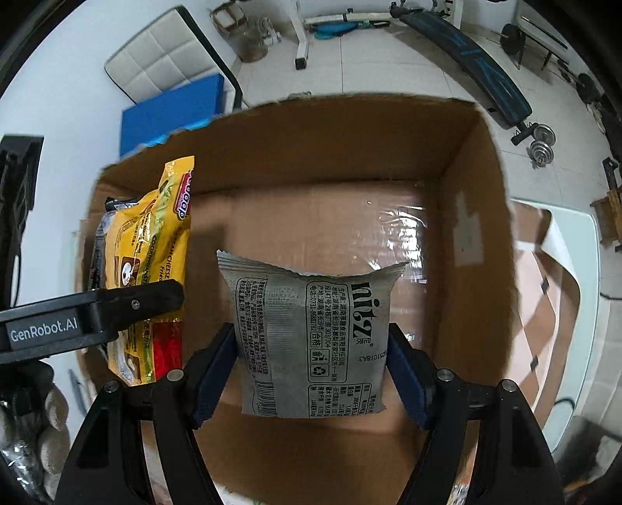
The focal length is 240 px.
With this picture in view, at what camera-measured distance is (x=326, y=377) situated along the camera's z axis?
95mm

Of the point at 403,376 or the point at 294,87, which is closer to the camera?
the point at 403,376

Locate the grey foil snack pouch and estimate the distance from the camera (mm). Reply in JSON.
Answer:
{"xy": [311, 334], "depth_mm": 92}

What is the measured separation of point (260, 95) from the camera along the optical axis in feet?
3.669

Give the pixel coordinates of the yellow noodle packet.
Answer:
(156, 249)

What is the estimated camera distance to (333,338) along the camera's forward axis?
0.092m

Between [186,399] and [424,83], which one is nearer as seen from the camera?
[186,399]

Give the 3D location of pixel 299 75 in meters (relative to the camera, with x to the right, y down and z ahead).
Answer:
(-0.054, -1.094, 1.072)

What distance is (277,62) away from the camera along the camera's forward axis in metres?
1.128

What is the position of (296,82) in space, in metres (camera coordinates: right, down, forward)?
(-0.075, -1.024, 1.072)

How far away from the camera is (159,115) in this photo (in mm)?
676

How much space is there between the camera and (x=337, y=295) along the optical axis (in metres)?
0.091

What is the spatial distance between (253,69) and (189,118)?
0.913m

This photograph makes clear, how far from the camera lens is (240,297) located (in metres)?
0.093

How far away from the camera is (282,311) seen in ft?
0.299

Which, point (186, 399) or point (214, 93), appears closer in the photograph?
point (186, 399)

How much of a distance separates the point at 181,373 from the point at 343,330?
0.205 ft

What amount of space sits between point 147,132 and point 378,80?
1.099 metres

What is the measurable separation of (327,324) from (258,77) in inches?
63.77
